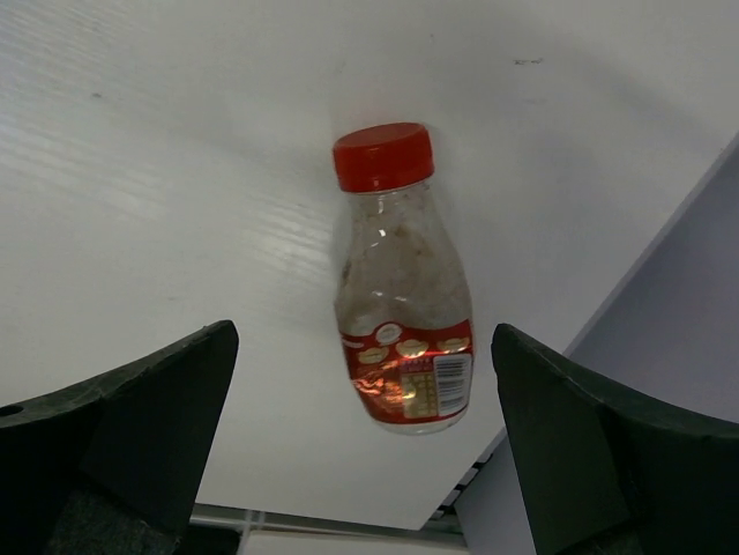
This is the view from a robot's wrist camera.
how far is the point at x=380, y=242 from the point at x=59, y=265 in real life
Answer in mm. Tell me briefly. Just about 151 mm.
Where along the depth axis is the point at x=199, y=421, counting from the camera in mm? Tell me briefly. Roughly 119 mm from the viewpoint.
Distance of the point at x=434, y=528 relative to the point at x=209, y=362 in mm? Tell me briefly. Estimated: 337 mm.
From the camera, how far is the point at x=209, y=362 in mm? Tell me briefly. Roughly 126 mm.
